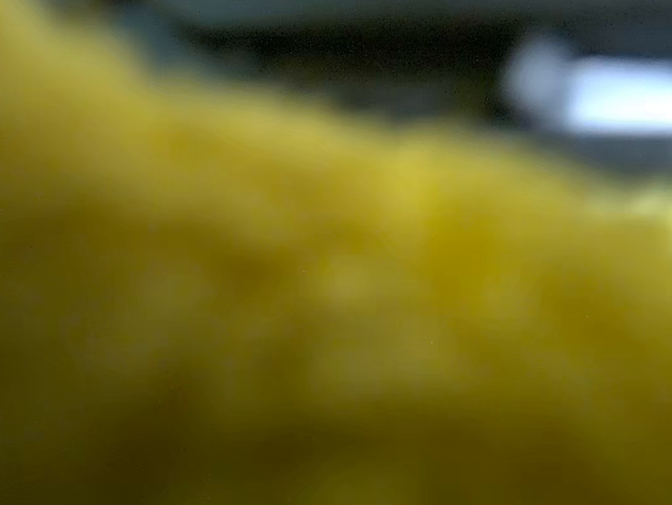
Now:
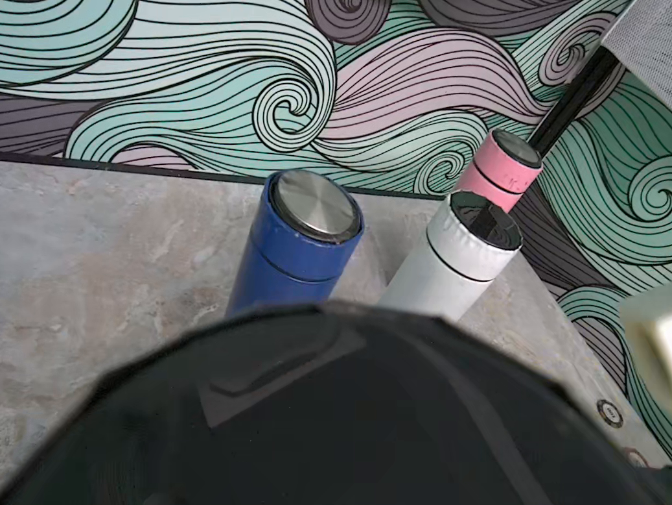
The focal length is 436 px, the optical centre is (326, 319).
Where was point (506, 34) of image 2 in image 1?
out of view
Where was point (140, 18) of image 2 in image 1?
out of view
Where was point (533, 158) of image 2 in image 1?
out of view
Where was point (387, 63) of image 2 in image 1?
out of view
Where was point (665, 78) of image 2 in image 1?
out of view
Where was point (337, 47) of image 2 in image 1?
out of view
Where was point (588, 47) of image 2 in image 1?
out of view
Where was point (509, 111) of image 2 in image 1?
out of view
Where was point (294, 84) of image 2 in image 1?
out of view
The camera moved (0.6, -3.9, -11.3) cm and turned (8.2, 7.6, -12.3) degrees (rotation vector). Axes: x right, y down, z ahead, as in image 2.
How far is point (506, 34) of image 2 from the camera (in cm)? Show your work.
Same point in image 1: out of view, so can't triangulate
Depth ≈ 63.3 cm
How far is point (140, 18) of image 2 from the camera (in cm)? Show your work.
Same point in image 1: out of view, so can't triangulate
Depth ≈ 46.4 cm
